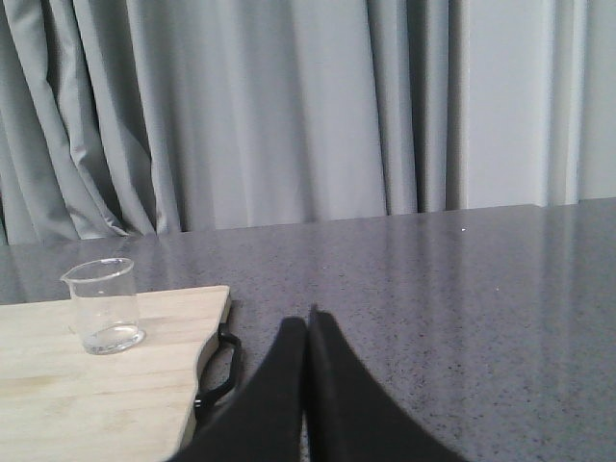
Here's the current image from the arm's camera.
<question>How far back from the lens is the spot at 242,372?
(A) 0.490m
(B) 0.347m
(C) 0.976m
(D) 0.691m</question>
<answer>(B) 0.347m</answer>
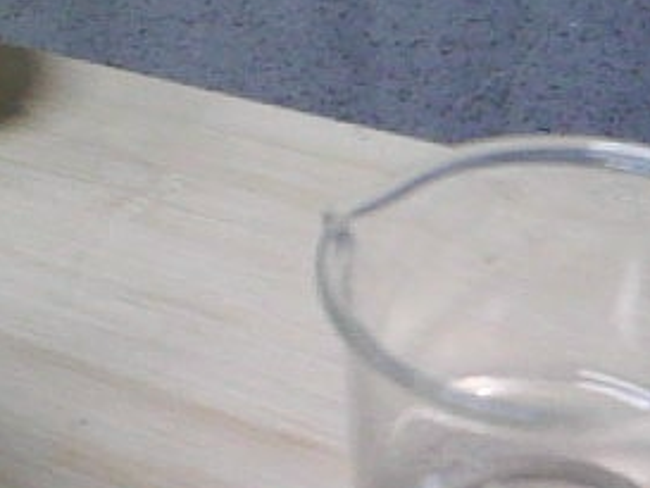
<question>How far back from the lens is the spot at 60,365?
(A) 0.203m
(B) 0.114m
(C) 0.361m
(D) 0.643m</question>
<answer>(A) 0.203m</answer>
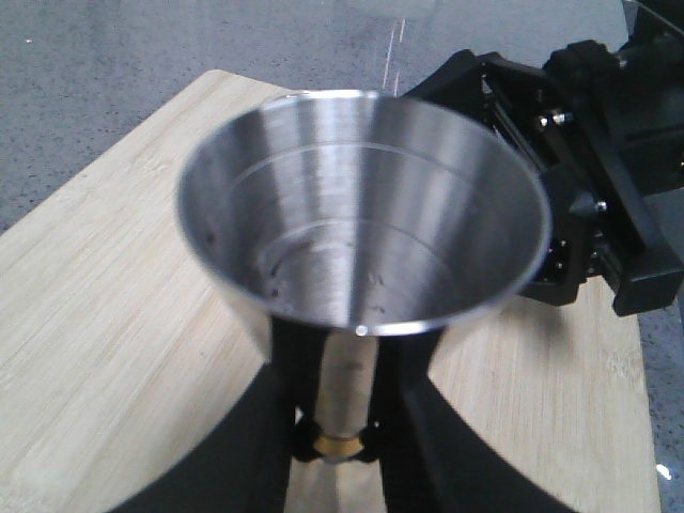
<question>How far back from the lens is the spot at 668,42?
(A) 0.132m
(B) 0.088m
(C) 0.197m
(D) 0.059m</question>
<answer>(C) 0.197m</answer>
